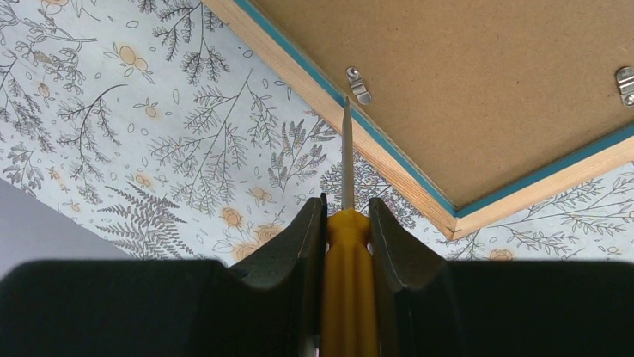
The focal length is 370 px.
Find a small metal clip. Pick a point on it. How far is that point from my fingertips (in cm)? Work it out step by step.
Where the fingertips would meet: pixel (349, 201), depth ≈ 14.9 cm
Small metal clip: pixel (362, 94), depth ≈ 21.3 cm
Ahead = object depth - fingertip depth = 21.3 - 14.9 = 6.4 cm
Right of the fingertips ≈ 0.6 cm
Down from the fingertips ≈ -5.3 cm
Distance = √(ahead² + right² + down²) = √(6.4² + 0.6² + (-5.3)²) = 8.3 cm
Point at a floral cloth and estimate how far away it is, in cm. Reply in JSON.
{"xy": [154, 133], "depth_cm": 27.9}
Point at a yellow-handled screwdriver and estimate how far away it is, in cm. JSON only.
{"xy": [349, 330], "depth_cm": 8.6}
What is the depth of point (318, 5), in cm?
19.0
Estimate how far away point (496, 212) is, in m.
0.23
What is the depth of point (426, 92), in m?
0.20
